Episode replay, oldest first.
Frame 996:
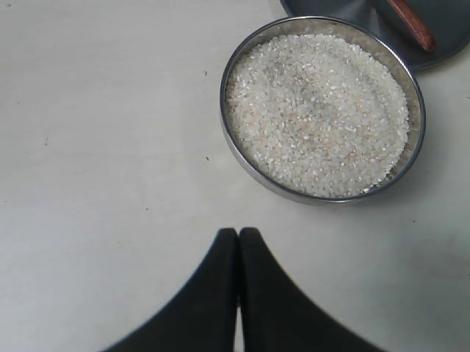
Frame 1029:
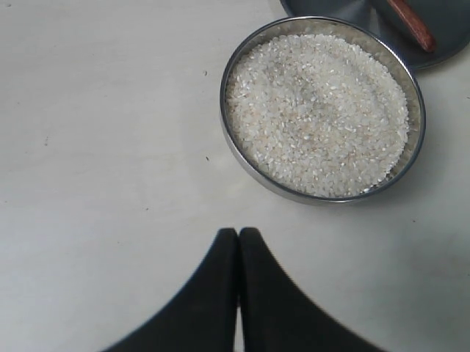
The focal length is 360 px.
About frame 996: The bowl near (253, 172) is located 11 cm from the end effector's fingertips.
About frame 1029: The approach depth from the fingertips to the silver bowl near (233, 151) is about 12 cm.
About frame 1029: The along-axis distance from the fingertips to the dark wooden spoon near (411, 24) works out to 26 cm.
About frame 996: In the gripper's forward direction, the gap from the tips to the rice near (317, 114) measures 14 cm.
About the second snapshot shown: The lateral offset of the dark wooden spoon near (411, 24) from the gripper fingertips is 16 cm right.
